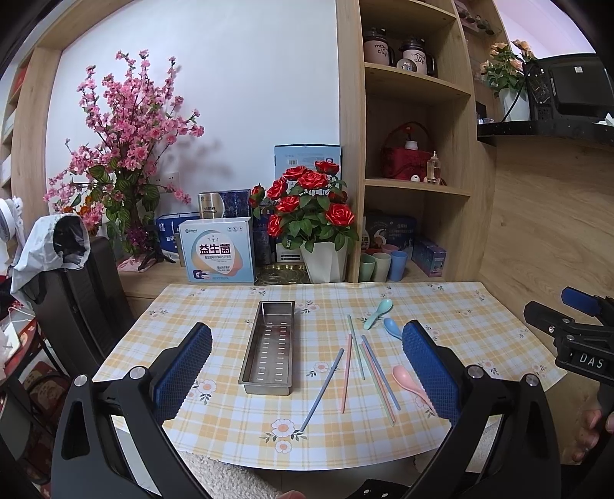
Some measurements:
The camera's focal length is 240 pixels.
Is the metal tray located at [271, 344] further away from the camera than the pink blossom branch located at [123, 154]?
no
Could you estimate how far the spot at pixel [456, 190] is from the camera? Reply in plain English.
Somewhere near 66.8 centimetres.
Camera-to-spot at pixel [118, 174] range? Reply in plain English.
That's 74.7 centimetres.
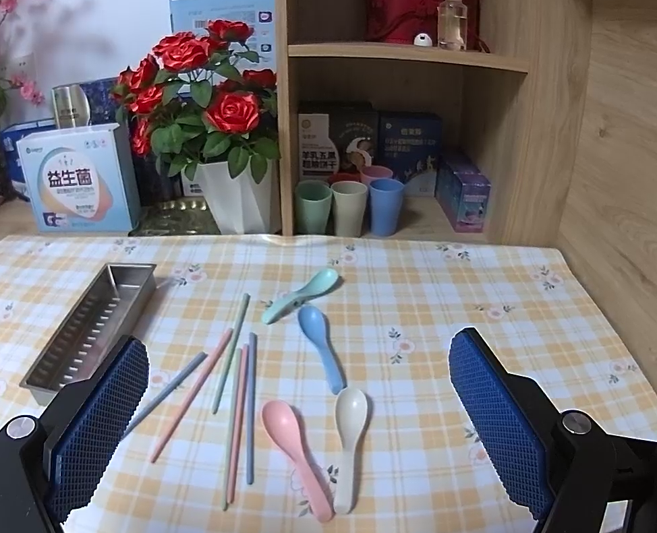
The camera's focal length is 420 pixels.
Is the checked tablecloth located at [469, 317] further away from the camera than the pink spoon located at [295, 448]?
yes
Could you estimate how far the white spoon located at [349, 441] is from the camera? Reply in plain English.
Somewhere near 41.3 centimetres.
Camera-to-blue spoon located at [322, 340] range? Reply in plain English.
That's 53.7 centimetres.
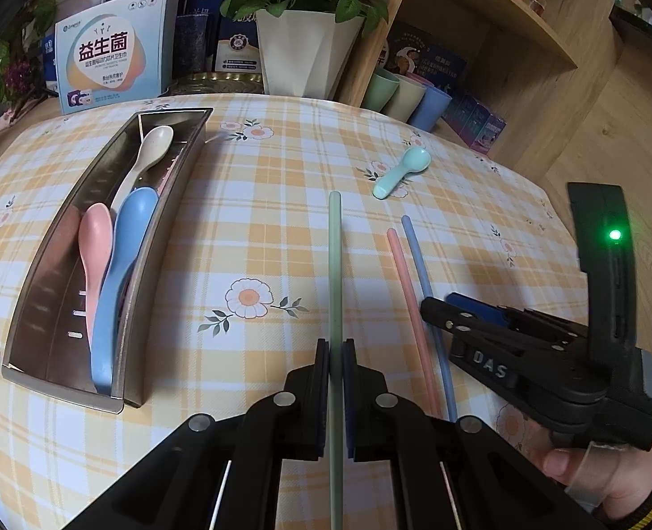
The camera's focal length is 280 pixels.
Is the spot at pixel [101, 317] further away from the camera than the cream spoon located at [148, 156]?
no
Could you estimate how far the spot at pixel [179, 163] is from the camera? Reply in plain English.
Somewhere near 18.0 centimetres.
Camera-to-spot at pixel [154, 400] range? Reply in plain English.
That's 11.9 centimetres.
